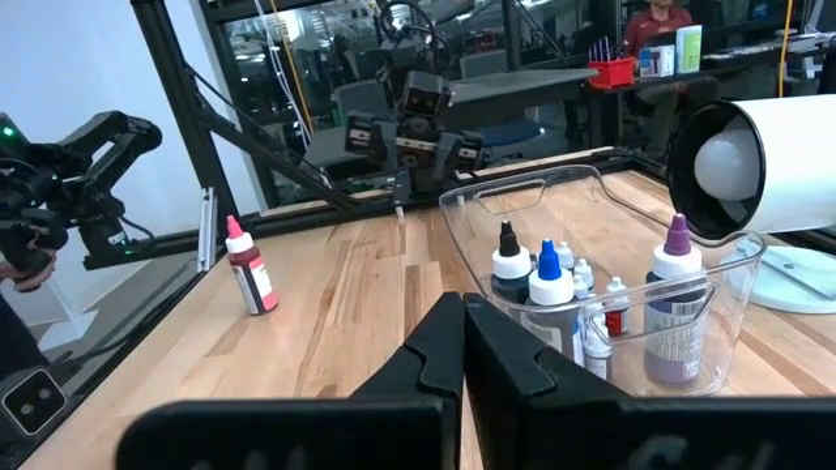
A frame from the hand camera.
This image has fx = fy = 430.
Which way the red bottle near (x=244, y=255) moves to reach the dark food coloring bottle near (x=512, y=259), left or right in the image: right.
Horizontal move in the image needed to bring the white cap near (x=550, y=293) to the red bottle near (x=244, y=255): left.
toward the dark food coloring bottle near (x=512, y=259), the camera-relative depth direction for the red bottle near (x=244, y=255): closer
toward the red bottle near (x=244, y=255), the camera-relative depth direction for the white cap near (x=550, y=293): farther
